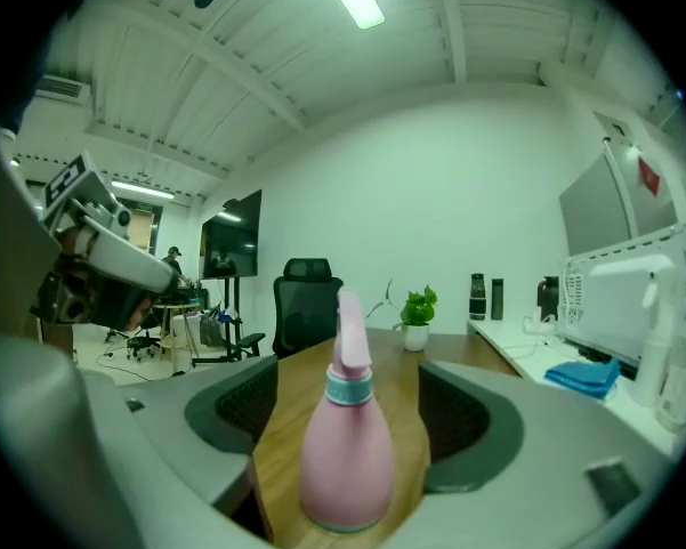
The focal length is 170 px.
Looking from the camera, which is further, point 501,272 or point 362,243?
point 362,243

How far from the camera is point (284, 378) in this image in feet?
1.111

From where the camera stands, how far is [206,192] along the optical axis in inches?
111.65

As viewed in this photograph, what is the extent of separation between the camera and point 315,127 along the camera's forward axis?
1.502 meters

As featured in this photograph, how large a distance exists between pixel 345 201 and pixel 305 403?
1287mm

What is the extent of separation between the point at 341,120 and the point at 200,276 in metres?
2.250

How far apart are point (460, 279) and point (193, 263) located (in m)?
4.262

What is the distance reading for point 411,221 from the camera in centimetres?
103.0

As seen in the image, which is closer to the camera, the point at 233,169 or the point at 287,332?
the point at 287,332

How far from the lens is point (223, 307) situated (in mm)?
2145

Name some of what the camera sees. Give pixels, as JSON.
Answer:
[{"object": "spray bottle", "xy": [347, 469]}]

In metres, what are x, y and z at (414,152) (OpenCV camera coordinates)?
(0.508, -0.869, 1.028)

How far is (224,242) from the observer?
1415 mm

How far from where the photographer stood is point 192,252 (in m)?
2.886

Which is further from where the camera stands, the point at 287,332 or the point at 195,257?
the point at 195,257

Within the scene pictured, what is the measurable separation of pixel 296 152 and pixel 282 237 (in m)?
0.966

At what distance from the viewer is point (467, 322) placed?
2.725ft

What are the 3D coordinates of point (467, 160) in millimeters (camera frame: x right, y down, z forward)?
(800, -742, 854)
